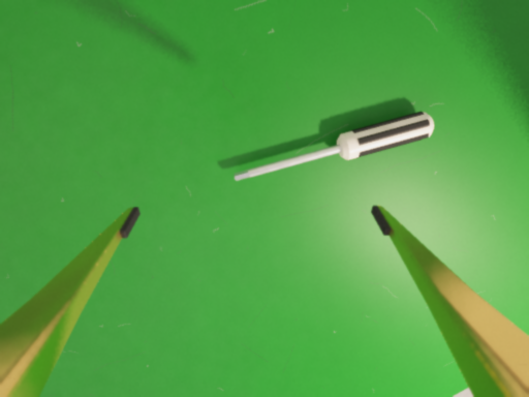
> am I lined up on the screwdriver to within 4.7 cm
nope
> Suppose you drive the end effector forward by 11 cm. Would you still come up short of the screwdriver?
nope
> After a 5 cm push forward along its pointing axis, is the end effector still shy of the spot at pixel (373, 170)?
yep
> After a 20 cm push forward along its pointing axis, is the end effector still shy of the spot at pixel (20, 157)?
nope
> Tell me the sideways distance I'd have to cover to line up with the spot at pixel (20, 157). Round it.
15 cm to the left
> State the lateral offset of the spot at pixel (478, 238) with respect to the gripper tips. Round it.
20 cm to the right
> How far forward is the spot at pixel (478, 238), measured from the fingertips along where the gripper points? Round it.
9 cm
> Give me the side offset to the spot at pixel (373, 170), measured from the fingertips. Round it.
9 cm to the right
